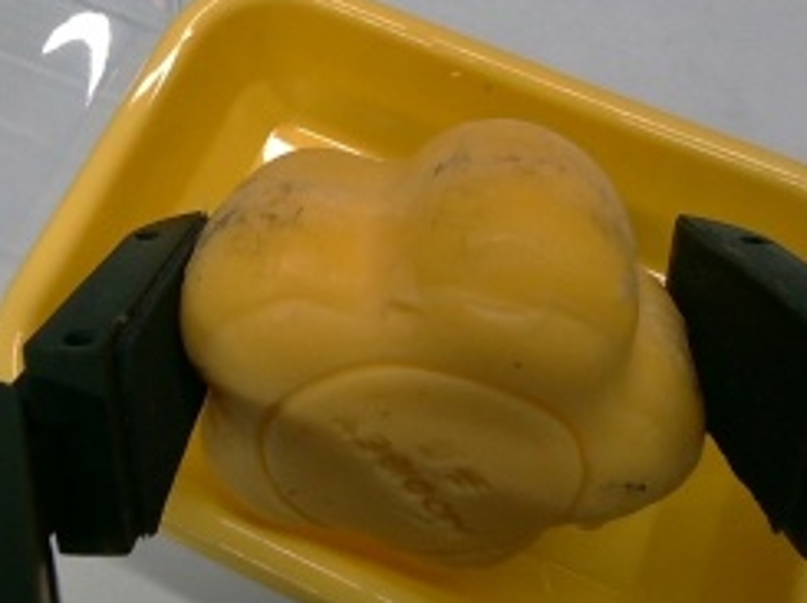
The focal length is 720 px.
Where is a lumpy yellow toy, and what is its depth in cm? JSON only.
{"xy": [433, 327], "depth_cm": 6.8}
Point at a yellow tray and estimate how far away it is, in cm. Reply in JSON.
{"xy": [288, 64], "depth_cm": 13.9}
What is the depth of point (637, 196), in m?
0.129
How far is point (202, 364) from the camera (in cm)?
7.8
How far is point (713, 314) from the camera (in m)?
0.085
